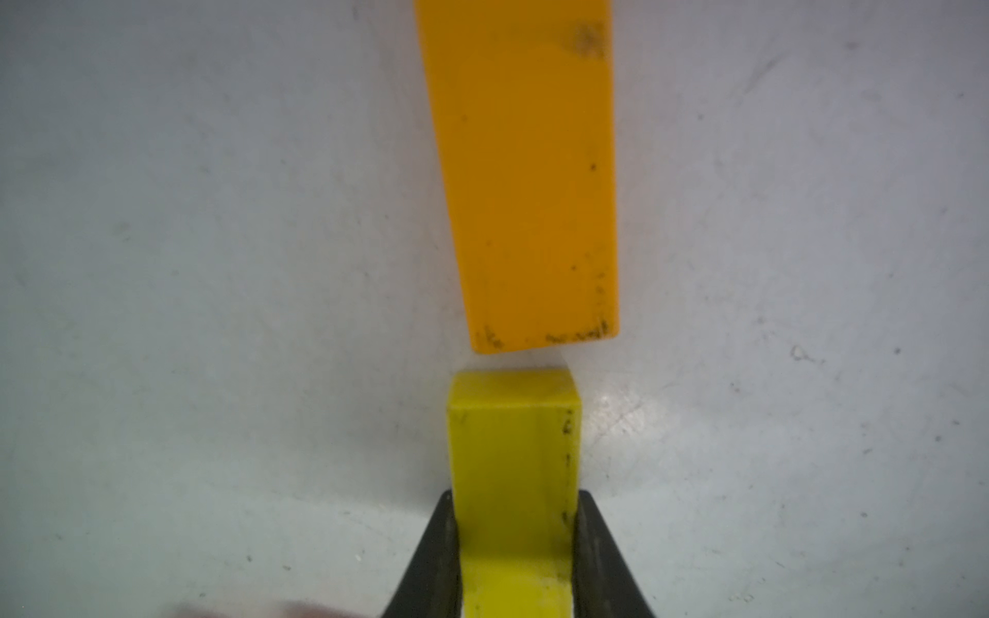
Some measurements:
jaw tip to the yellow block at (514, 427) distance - 4 centimeters
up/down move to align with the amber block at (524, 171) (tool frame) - Up: 8 centimeters
